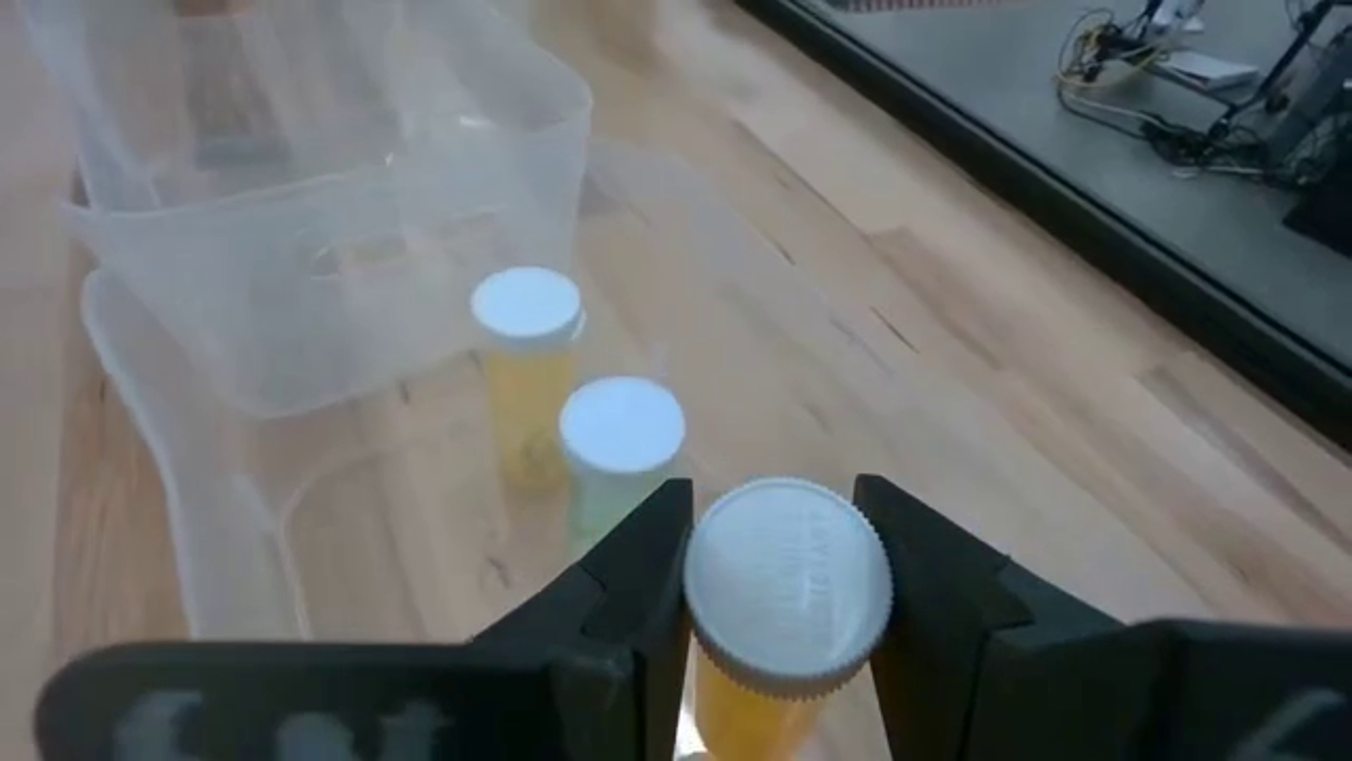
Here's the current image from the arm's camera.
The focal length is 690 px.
For which would a laser rangefinder at the camera measure a shorter light flight time: the bottle located at (522, 299) or the white cap located at (786, 559)? -> The white cap.
A person stands across from the camera looking straight at it. To that person, is the bottle located at (522, 299) on the right or left side of the white cap located at (786, 559)? -> Right.
If we keep only the pixel columns to the left of the bottle located at (522, 299)'s center, is the white cap located at (786, 559)'s center kept? -> No.
